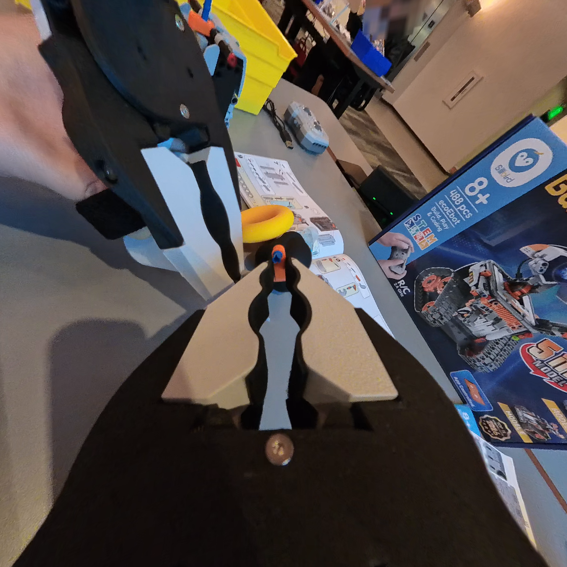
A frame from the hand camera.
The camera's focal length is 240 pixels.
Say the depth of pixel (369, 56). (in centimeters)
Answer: 171.2 cm.
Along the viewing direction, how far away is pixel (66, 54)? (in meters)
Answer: 0.073 m.
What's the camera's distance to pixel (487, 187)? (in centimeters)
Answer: 27.1 cm.
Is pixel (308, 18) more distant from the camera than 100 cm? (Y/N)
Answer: Y.
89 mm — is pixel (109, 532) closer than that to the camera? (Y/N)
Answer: Y.
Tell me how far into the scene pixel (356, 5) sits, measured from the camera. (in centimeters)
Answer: 171.4 cm.
